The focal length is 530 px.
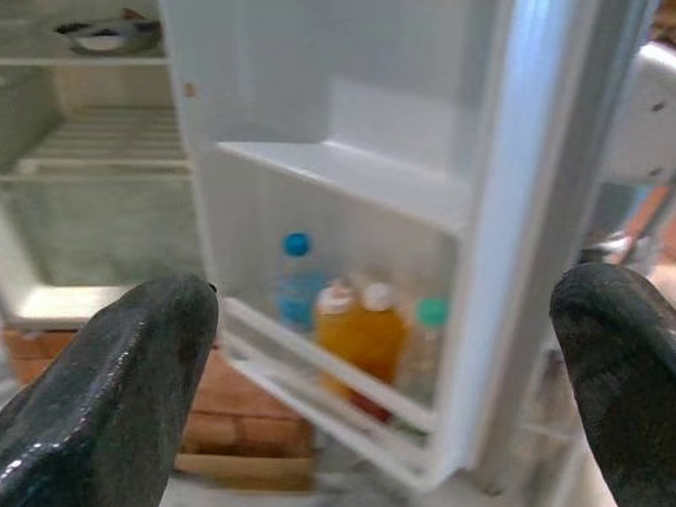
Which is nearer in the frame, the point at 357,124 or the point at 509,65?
the point at 509,65

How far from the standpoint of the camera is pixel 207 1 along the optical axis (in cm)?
49.7

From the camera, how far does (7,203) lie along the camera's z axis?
2.735 feet

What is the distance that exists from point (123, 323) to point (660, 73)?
20.78 inches

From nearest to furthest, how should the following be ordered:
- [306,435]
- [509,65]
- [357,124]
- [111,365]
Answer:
[111,365], [509,65], [357,124], [306,435]

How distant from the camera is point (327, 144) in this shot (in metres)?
0.533

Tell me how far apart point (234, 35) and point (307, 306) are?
11.78 inches

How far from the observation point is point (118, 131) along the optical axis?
0.907m

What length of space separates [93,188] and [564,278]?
0.862 metres

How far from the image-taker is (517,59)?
1.021ft

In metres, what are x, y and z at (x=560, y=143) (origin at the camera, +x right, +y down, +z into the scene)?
(0.158, -0.078, 0.374)

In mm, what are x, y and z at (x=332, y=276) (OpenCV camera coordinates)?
(-7, 26, 605)

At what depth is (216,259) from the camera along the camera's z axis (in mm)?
642

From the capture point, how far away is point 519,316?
18.52 inches

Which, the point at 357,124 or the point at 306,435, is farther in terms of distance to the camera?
the point at 306,435

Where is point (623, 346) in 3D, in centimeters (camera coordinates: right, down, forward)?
(4.2, 1.4, 7.7)

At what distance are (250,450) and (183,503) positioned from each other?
0.452 feet

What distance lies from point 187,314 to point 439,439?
475mm

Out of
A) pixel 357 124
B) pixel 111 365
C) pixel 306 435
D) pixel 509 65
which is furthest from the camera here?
pixel 306 435

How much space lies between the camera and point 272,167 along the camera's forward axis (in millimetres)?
512

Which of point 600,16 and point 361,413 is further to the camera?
point 361,413

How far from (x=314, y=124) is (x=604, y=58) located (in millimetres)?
275

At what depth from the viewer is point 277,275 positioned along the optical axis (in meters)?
0.636
